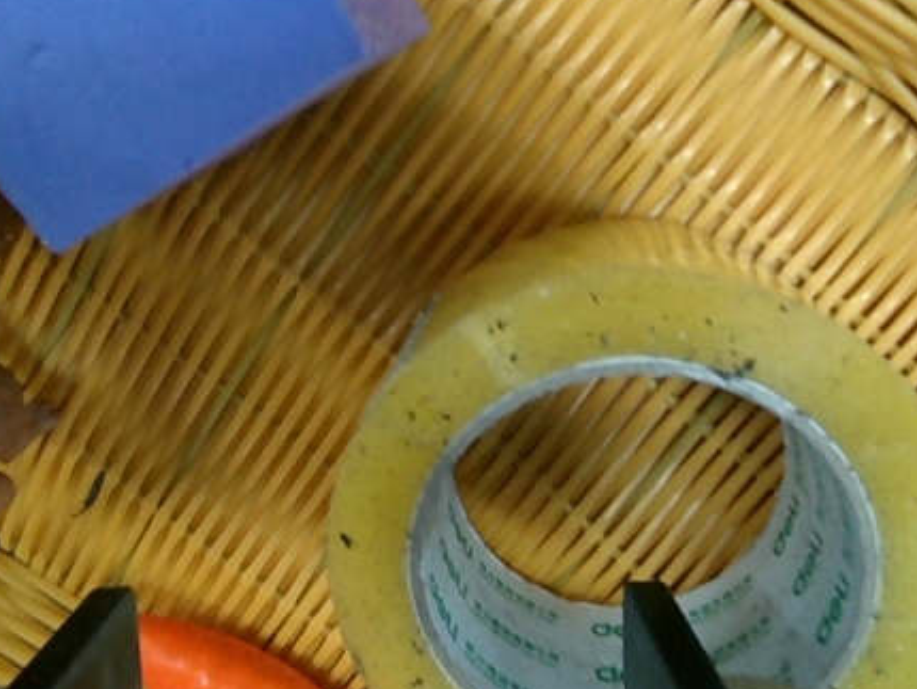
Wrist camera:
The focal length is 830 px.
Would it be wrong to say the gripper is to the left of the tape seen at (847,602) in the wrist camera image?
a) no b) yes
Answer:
a
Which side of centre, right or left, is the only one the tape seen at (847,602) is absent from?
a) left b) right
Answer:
a
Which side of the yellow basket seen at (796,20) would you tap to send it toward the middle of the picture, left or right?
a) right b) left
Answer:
a
